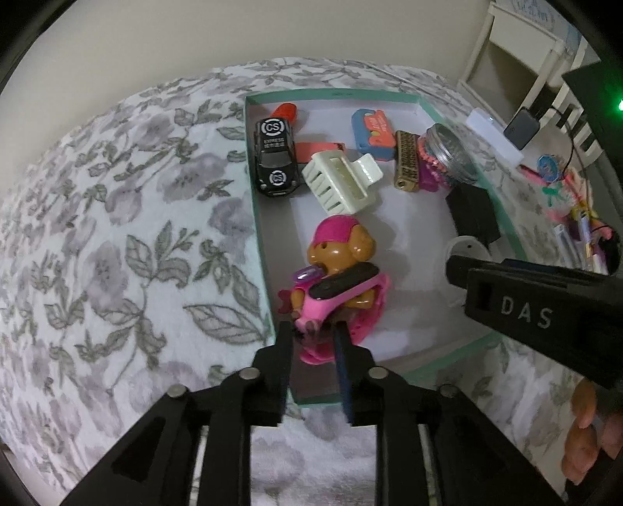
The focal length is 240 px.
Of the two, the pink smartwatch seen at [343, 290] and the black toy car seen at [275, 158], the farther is the black toy car.
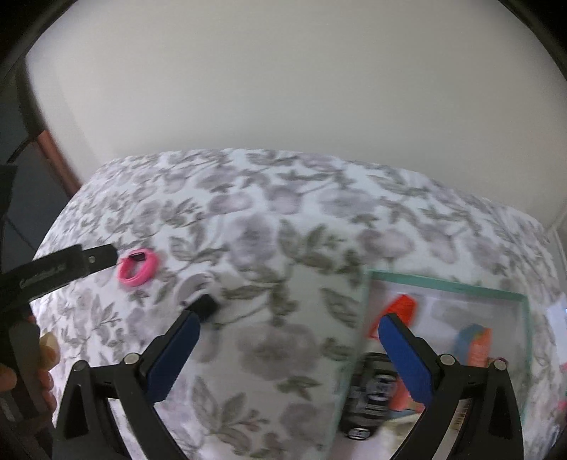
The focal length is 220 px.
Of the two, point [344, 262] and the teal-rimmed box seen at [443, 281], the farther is point [344, 262].
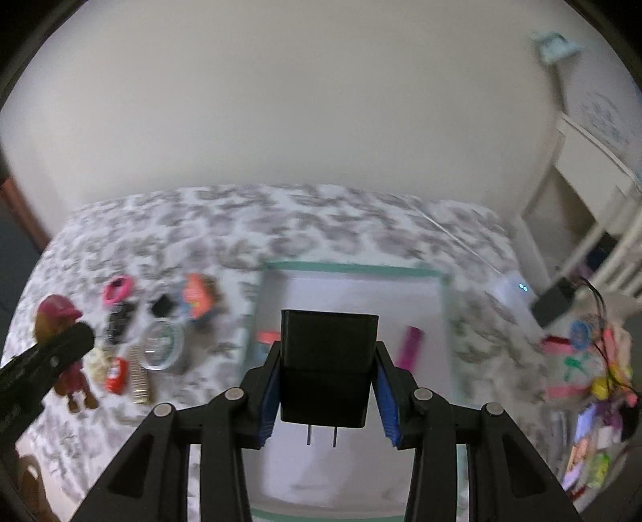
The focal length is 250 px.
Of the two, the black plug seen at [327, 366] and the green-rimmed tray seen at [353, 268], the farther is the green-rimmed tray.
